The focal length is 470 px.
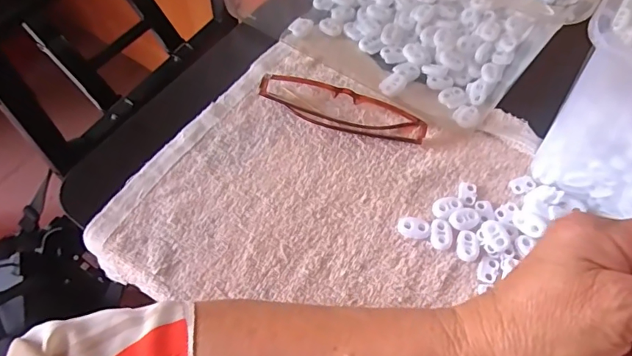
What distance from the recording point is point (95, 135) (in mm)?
664

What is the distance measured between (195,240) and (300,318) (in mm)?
118

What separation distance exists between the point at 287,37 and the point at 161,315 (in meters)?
0.271

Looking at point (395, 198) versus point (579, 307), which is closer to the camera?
point (579, 307)

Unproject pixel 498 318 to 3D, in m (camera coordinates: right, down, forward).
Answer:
(0.085, 0.065, 0.216)

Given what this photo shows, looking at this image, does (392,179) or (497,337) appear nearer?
(497,337)

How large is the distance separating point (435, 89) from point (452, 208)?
0.369 ft

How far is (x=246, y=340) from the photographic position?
9.33 inches

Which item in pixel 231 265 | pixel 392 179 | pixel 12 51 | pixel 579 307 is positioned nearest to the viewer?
pixel 579 307

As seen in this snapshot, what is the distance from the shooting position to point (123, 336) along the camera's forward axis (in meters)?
0.242

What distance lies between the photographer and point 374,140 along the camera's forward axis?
0.371m

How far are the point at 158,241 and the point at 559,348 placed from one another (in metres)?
0.249

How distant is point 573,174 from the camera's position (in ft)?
1.047

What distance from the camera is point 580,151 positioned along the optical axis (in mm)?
303

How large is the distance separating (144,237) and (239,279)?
0.243ft

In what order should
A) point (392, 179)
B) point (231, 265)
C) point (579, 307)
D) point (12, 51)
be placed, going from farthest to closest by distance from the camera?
point (12, 51) → point (392, 179) → point (231, 265) → point (579, 307)

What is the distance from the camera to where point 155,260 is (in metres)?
0.315

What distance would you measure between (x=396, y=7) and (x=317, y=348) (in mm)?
320

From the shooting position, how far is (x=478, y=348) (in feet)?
0.706

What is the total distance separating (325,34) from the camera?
0.420 m

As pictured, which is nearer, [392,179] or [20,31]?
[392,179]

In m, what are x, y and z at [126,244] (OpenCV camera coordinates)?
(-0.130, 0.046, 0.321)

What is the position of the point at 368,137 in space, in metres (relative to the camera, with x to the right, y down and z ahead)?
(0.042, -0.032, 0.373)
